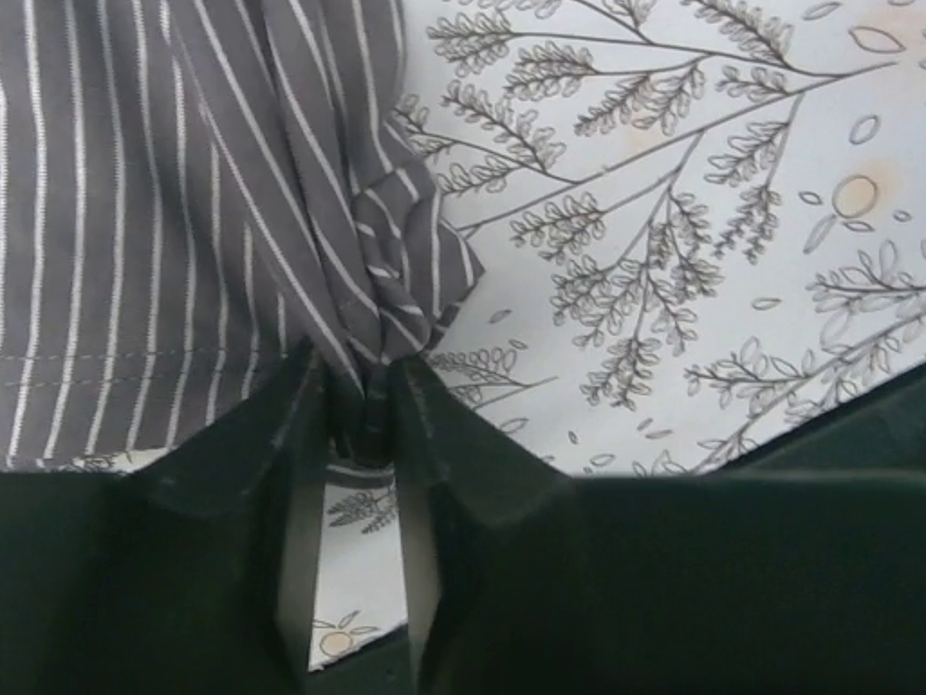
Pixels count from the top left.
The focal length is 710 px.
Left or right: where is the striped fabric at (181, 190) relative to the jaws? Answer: left
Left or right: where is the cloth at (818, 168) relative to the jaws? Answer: right
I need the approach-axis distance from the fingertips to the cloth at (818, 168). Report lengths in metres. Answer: approx. 0.027 metres
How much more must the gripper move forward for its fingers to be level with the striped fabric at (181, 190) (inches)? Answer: approx. 0.7 inches
